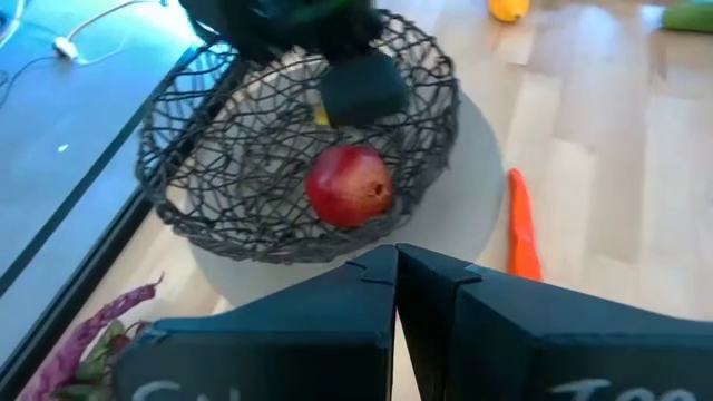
[request] which is deeper the point at x=54, y=225 or the point at x=380, y=62
[reply] The point at x=54, y=225
[request] Which is closer to the camera if you compare the point at x=335, y=71 and the point at x=281, y=84?
[reply] The point at x=335, y=71
[request] Can you tell if the point at x=232, y=37 is more than 0.1 metres away from the camera? Answer yes or no.
[reply] Yes
[request] Measure the point at x=494, y=46 to the point at x=54, y=225, straight line. Answer in m.
[reply] 1.982 metres
[request] Assess if the point at x=427, y=335 is at a larger distance from the camera than the point at x=494, y=46. Answer yes or no.
[reply] No
[request] How far is the point at x=281, y=84 located from the point at x=380, y=62 in m?
[reply] 0.304 metres
